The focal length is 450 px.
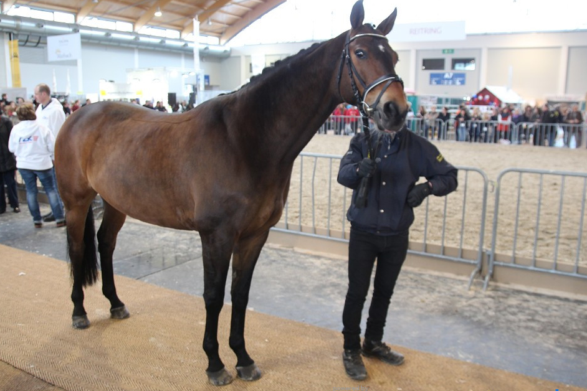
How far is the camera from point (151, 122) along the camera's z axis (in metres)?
3.07

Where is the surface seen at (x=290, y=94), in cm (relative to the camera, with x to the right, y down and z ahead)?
(-2, -55, 244)

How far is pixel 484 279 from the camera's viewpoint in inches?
184

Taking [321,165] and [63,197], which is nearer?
[63,197]

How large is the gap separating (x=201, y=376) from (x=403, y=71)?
30.1m

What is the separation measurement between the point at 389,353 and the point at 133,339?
5.92 feet

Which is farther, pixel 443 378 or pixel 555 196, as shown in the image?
pixel 555 196

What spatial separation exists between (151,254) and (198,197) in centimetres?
320

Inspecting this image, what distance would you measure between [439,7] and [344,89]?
23.7 metres

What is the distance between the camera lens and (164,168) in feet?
9.10

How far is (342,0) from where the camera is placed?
2539cm

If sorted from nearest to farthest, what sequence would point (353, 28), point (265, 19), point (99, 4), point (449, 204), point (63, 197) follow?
point (353, 28) → point (63, 197) → point (449, 204) → point (99, 4) → point (265, 19)

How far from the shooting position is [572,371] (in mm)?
3039

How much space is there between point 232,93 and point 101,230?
1711mm

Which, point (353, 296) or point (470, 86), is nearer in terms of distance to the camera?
point (353, 296)

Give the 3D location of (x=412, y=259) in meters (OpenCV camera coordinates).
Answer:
(1.33, 0.72, 5.11)

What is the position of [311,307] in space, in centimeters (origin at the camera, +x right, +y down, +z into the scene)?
(16, 100, 407)

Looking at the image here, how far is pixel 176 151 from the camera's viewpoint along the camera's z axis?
273 cm

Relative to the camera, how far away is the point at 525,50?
88.6 feet

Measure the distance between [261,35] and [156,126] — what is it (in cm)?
3395

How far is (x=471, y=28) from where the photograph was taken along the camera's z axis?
2764 cm

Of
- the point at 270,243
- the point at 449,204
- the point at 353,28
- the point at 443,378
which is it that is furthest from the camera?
the point at 449,204

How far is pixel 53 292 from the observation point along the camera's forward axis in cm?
404
